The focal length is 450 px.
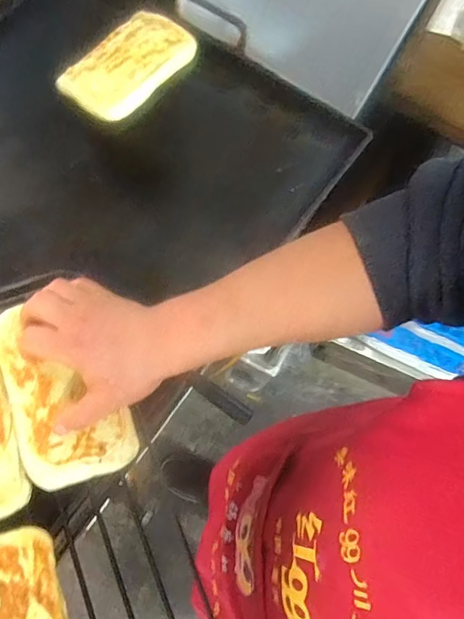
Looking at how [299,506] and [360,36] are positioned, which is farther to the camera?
[360,36]

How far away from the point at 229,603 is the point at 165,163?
562mm

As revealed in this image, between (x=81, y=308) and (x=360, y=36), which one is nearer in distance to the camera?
(x=81, y=308)

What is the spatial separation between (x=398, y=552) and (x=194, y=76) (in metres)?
0.555

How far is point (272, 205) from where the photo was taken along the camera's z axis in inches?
22.39

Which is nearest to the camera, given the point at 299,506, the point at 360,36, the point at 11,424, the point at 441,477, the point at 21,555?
the point at 441,477

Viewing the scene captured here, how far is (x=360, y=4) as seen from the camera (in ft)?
3.530

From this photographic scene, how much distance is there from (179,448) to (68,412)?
1.024 meters

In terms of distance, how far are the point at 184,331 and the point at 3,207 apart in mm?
299

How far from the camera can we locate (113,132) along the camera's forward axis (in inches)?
21.73

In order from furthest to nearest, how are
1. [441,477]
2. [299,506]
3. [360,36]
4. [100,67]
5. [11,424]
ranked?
1. [360,36]
2. [100,67]
3. [299,506]
4. [11,424]
5. [441,477]

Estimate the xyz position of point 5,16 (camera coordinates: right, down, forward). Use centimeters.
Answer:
(-29.0, -36.3, 54.9)

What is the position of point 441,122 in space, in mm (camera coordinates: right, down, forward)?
(311, -286, 822)

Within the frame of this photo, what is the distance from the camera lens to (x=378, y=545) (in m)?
0.299

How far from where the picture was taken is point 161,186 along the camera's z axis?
557 mm

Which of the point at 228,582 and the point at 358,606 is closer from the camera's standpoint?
the point at 358,606

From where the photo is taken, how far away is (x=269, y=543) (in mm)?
449

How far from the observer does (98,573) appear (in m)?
1.104

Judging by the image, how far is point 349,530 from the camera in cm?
32.6

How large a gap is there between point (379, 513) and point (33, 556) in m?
0.259

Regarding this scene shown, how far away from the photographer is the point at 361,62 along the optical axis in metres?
1.225

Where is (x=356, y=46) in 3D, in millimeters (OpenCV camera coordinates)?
(262, -599, 1184)

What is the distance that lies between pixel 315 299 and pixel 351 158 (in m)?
0.294
